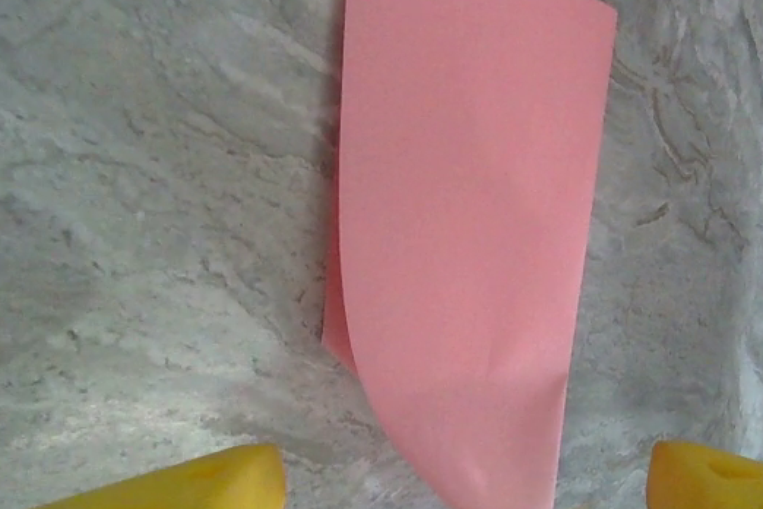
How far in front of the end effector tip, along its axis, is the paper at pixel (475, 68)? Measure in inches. I'd say 3.5in.
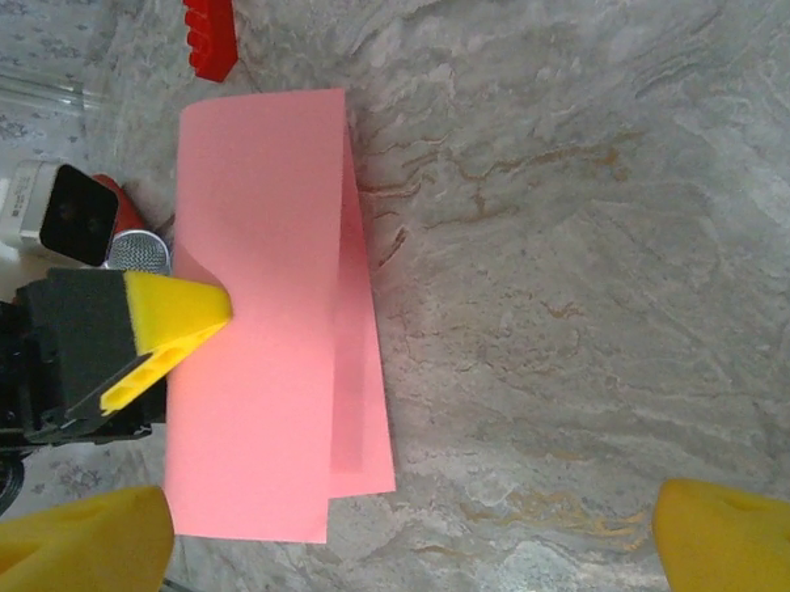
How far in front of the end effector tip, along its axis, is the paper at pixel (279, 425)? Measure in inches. I'd say 3.9in.
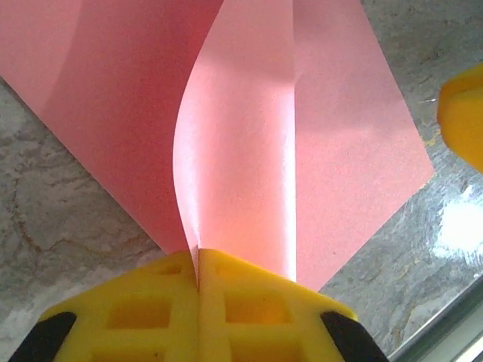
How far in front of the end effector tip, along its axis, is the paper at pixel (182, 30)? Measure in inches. I'd say 1.5in.
